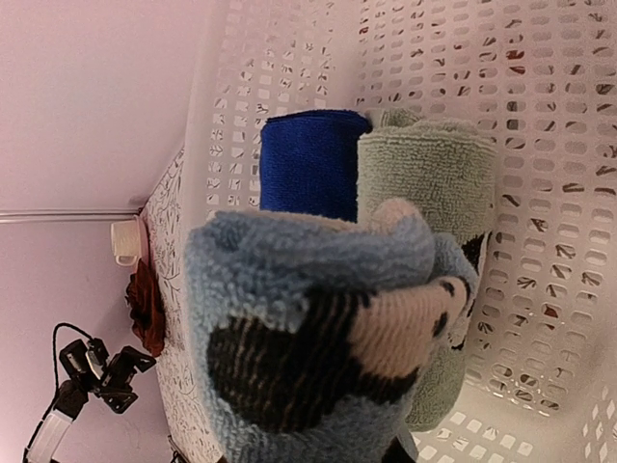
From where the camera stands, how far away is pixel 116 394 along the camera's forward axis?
49.7cm

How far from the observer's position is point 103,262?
87.3 cm

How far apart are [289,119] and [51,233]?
98.4 cm

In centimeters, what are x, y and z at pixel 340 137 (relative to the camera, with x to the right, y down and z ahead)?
(1.6, -4.8, 16.8)

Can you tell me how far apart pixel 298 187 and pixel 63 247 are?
0.972m

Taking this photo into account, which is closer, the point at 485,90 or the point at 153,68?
the point at 485,90

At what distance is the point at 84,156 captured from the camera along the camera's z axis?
0.530 metres

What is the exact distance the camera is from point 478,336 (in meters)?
0.157

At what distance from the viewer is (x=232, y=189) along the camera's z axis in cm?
21.1

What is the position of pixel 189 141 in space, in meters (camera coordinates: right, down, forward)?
(-0.078, -0.057, 0.197)

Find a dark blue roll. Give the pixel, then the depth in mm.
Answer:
[313, 164], 168 mm

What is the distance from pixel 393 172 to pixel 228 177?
125 mm

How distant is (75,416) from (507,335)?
0.797m

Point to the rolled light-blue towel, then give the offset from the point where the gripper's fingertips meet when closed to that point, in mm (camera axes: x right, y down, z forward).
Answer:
[328,338], offset (2, -34, -41)

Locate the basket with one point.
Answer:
(540,145)

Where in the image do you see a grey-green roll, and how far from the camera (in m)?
[434, 183], 0.114 m

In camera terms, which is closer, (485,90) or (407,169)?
(407,169)

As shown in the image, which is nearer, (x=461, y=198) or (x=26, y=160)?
(x=461, y=198)

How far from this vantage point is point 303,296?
52 mm

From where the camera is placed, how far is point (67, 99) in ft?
1.170

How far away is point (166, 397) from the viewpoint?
30.63 inches
